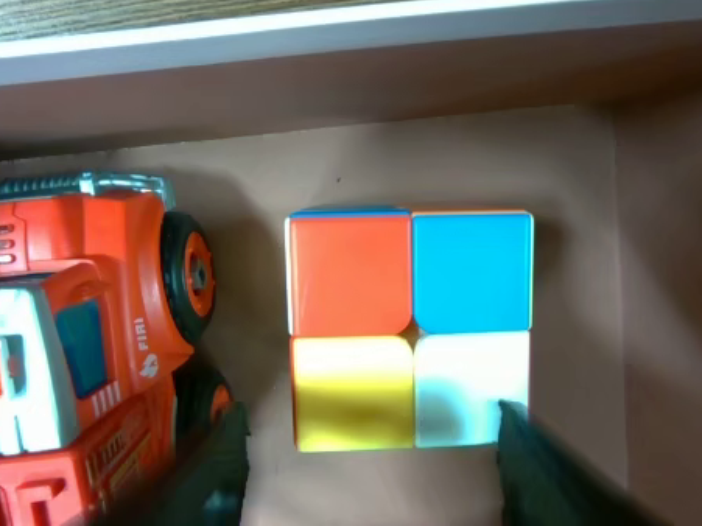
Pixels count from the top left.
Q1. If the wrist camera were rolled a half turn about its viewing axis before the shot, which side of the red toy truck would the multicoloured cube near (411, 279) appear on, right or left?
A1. Left

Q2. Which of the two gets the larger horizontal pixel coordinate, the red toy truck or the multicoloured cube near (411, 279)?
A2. The multicoloured cube

